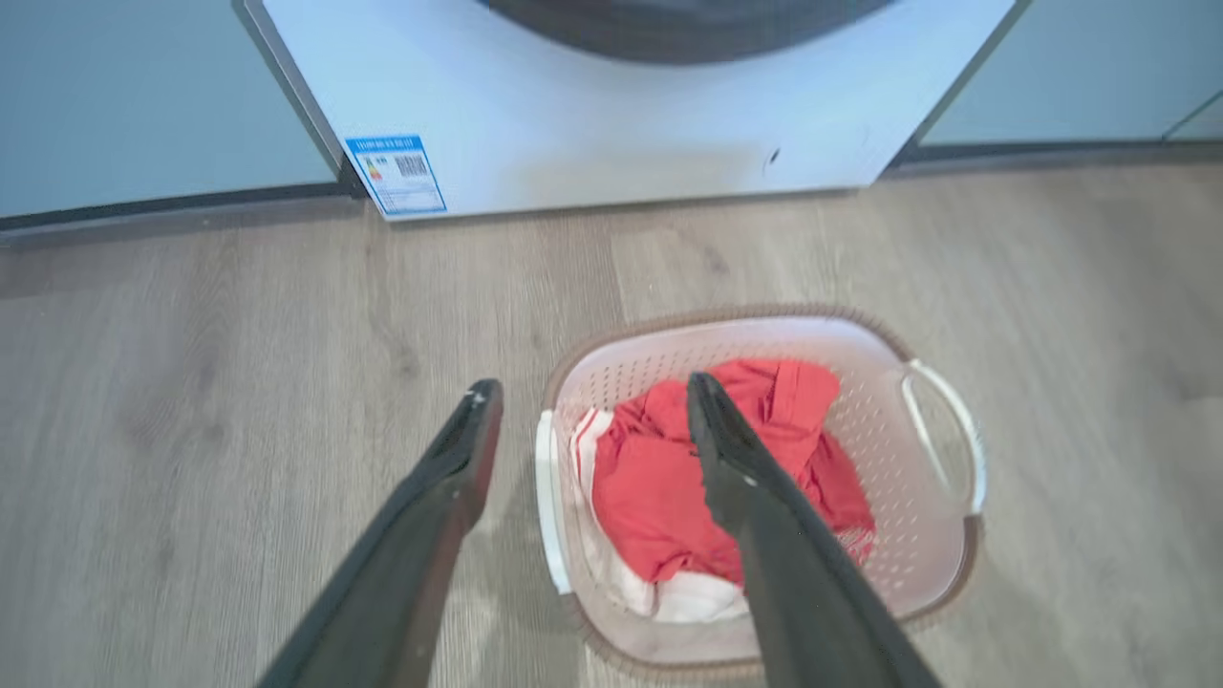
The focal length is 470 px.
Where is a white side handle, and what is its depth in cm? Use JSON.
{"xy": [546, 438], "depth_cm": 30.7}
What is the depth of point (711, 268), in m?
0.57
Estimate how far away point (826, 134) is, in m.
0.50
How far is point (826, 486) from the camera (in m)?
0.42
